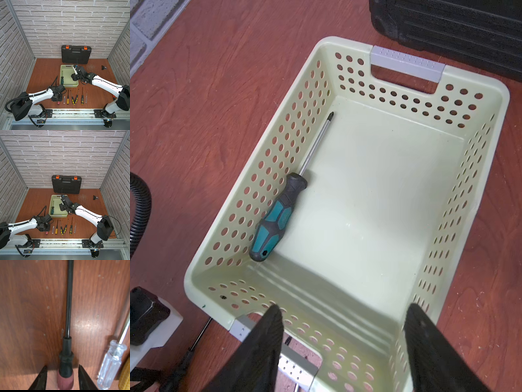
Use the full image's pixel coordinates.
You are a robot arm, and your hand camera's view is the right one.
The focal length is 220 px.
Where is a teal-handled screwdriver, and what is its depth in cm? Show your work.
Position in the image: (276, 220)
Endpoints: (255, 261), (323, 123)
Span in pixels = sqrt((323 - 255)**2 + (261 - 123)**2) = 154 px
Actual span ~ 19.1 cm
Distance from the camera = focal length * actual span / span in pixels = 220 * 19.1 / 154 = 27.3 cm
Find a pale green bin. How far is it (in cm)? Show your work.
Position in the image: (503, 91)
Endpoints: (295, 338), (405, 53)
Span in pixels = sqrt((405 - 295)**2 + (338 - 53)**2) = 305 px
Actual span ~ 28.8 cm
Distance from the camera = focal length * actual span / span in pixels = 220 * 28.8 / 305 = 20.8 cm
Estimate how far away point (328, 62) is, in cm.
27.9
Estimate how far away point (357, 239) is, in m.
0.267
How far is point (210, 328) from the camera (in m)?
0.267
